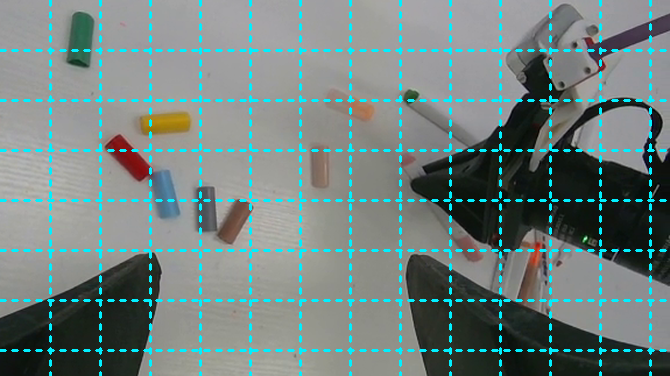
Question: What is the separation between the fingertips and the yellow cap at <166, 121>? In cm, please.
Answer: 18.1

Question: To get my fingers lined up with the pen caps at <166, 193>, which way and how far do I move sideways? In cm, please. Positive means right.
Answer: -8.0

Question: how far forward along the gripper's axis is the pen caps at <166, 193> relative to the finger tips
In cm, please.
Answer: 11.2

